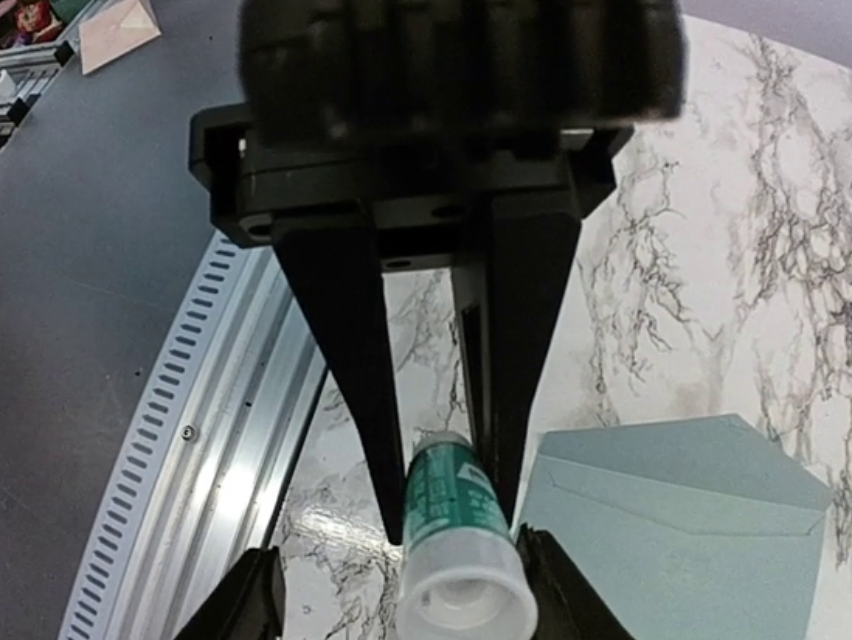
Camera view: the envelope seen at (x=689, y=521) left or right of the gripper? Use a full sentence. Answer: To reach the envelope seen at (x=689, y=521), the hand has to go right.
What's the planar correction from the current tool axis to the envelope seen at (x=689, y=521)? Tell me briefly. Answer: The gripper should go 0.192 meters right and 0.155 meters down.
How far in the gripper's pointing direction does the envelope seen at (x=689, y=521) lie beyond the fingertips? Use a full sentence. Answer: In the gripper's forward direction, the gap from the tips to the envelope seen at (x=689, y=521) measures 0.125 meters.
